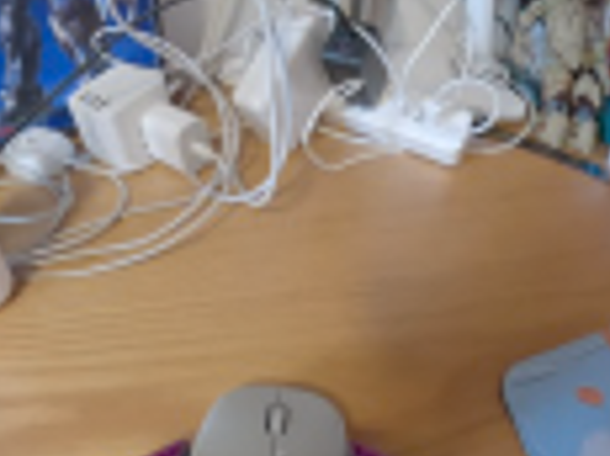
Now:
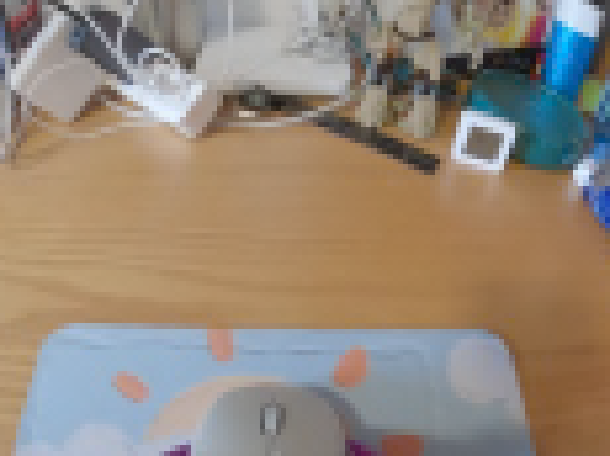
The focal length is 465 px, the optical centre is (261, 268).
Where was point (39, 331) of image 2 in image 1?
[483, 386]
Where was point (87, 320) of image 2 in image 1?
[517, 359]
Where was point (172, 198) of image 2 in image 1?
[484, 228]
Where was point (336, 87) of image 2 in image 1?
[520, 112]
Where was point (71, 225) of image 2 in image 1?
[416, 269]
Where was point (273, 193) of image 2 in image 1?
[547, 213]
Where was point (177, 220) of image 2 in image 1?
[506, 247]
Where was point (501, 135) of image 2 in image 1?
out of view
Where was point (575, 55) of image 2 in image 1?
out of view
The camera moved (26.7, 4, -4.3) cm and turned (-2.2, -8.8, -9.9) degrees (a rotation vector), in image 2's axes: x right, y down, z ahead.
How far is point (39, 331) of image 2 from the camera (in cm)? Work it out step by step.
Match in image 1: (483, 386)
Lens distortion: too large to triangulate
Estimated depth: about 24.7 cm
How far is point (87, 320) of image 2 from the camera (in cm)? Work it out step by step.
Match in image 1: (517, 359)
Lens distortion: too large to triangulate
Estimated depth: about 25.2 cm
